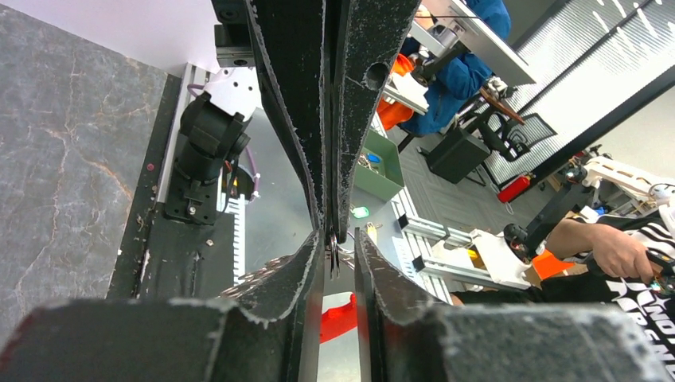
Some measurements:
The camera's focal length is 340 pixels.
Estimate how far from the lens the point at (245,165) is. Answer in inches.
24.8 in.
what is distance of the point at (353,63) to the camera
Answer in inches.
Looks like 4.1 in.
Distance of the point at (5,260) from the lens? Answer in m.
I'd estimate 0.339 m.
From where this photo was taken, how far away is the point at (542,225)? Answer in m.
The depth is 0.822 m.
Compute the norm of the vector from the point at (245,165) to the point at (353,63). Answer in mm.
Looks like 554 mm.
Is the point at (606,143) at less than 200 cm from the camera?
Nope
